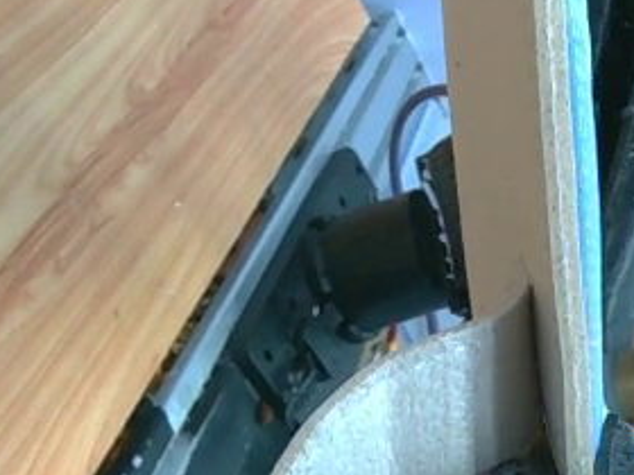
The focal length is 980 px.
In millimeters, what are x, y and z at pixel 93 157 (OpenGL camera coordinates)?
(-80, 29, -411)

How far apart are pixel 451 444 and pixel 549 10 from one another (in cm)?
4.7

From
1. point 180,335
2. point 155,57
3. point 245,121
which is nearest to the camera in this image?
point 180,335

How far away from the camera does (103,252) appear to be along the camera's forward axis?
0.396 meters

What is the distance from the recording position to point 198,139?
0.477m

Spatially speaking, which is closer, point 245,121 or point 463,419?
point 463,419

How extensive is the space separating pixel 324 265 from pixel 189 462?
14.0 cm

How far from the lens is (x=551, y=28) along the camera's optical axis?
97 mm

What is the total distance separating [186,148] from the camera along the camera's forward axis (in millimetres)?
467

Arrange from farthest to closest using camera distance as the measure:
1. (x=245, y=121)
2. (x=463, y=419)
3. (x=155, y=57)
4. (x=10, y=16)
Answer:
(x=245, y=121) → (x=155, y=57) → (x=10, y=16) → (x=463, y=419)

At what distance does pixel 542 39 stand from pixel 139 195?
1.127 feet

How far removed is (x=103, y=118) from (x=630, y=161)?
283 mm

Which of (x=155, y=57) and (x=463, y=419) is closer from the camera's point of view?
(x=463, y=419)

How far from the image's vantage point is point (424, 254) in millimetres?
483

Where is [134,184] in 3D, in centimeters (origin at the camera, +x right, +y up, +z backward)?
(-6.9, 2.0, -42.6)

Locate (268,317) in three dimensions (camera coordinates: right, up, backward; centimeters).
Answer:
(-2.0, -3.7, -46.1)

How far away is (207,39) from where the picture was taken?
0.516m

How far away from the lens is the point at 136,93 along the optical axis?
450 mm

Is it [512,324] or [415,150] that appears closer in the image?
[512,324]

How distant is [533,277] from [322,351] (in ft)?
1.246

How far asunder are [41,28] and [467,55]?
1.085ft

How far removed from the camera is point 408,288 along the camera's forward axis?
19.22 inches

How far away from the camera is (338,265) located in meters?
0.500
